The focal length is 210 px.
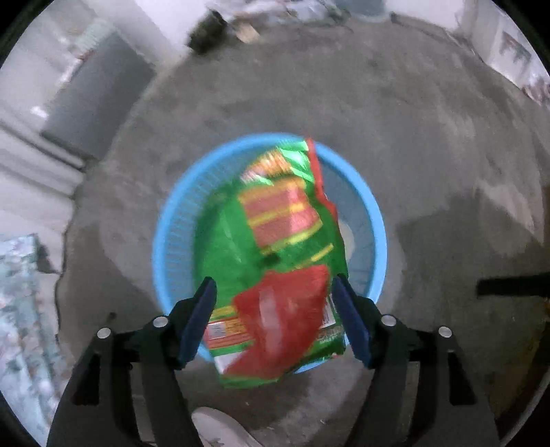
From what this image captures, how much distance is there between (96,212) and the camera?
66.4cm

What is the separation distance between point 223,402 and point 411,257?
21.57 inches

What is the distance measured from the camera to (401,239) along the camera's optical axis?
0.365 metres

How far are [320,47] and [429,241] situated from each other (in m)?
0.714

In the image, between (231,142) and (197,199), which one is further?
(231,142)

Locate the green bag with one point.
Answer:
[240, 261]

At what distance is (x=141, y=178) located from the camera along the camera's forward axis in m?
0.603

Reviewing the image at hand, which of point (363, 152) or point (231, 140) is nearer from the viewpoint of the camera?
point (363, 152)

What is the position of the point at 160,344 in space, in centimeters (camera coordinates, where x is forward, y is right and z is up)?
(6.1, -4.2, -4.3)

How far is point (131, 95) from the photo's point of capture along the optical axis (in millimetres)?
716

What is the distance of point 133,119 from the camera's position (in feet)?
2.421

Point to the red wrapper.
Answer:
(279, 320)

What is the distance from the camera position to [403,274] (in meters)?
0.351

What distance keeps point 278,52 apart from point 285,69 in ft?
0.446

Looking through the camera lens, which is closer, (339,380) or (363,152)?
(339,380)

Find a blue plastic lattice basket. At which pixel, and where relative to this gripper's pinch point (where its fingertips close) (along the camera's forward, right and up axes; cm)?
[171, 227], offset (11.9, -13.0, 3.6)

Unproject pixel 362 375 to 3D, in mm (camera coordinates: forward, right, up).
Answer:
(326, 182, -304)

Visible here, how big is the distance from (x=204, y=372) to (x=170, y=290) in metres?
0.335

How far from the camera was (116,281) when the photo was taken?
547 millimetres

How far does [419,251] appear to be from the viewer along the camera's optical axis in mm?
350
